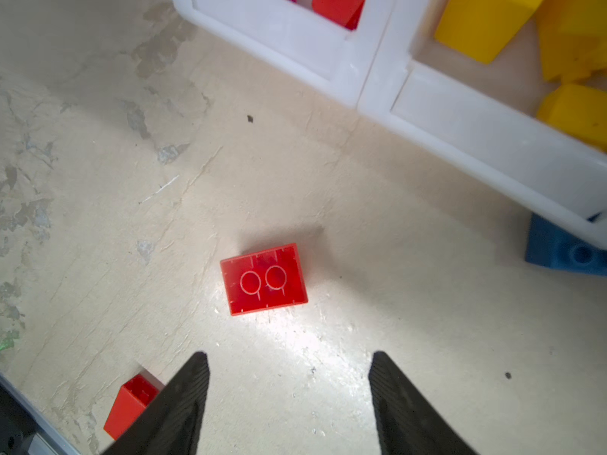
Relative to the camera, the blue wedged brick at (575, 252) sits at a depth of 122 millimeters.
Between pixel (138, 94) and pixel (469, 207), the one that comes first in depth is pixel (469, 207).
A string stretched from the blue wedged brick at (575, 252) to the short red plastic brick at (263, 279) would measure 149 millimeters.
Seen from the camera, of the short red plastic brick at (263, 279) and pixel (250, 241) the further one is pixel (250, 241).
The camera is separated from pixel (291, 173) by 167 millimeters.
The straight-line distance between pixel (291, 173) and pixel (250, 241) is 52 millimeters.
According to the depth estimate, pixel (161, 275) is 188 millimeters from the camera.
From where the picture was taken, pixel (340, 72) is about 119 millimeters away.
